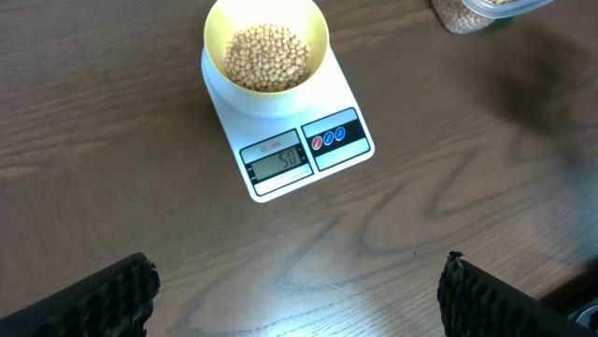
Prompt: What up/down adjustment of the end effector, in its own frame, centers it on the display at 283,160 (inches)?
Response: down: 2.6 inches

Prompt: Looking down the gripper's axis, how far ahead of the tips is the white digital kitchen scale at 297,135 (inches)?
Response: 9.7 inches

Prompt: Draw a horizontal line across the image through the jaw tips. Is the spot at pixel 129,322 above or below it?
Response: below

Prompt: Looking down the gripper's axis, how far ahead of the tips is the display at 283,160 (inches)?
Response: 9.1 inches

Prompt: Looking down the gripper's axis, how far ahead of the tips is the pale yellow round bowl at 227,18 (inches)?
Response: 10.6 inches

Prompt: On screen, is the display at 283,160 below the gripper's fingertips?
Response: no

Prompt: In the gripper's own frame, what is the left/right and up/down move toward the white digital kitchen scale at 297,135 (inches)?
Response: left: 0.2 inches, down: 1.7 inches

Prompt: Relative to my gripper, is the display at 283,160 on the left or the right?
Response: left

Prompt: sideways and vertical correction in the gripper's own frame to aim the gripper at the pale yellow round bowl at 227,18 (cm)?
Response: left: 7.5 centimetres, up: 7.4 centimetres

